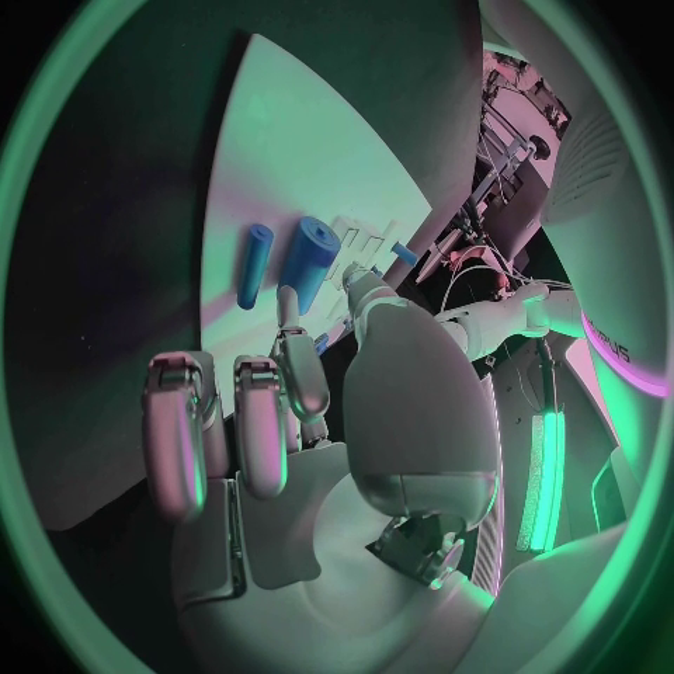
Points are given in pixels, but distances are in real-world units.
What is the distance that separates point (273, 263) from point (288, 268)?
0.02m

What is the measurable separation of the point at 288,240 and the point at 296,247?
0.70 inches

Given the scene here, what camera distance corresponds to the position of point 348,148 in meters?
0.10

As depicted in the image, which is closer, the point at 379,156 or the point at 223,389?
the point at 379,156

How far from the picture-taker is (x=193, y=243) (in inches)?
3.24

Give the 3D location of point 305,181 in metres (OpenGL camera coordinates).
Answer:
(-0.017, 0.078, -0.103)

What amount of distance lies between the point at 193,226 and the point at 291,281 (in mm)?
73

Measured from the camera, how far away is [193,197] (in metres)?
0.07

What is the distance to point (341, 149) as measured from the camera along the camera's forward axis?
101mm

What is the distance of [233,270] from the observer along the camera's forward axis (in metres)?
0.11

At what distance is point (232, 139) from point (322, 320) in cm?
27.4

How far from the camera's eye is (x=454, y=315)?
1.236 feet

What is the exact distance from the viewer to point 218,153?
2.27 inches

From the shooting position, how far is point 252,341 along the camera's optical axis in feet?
0.65

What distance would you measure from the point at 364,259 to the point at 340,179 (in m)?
0.10

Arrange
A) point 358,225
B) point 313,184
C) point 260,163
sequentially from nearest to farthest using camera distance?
point 260,163 < point 313,184 < point 358,225

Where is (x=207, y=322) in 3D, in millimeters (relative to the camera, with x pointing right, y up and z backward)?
(-94, 9, -124)

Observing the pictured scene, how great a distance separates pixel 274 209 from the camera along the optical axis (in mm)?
103

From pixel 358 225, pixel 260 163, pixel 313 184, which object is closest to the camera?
pixel 260 163

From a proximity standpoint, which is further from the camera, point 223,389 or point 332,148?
point 223,389

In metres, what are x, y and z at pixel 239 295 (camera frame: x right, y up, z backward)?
(-0.065, 0.023, -0.122)

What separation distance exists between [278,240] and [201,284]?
0.06 metres

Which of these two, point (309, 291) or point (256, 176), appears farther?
point (309, 291)
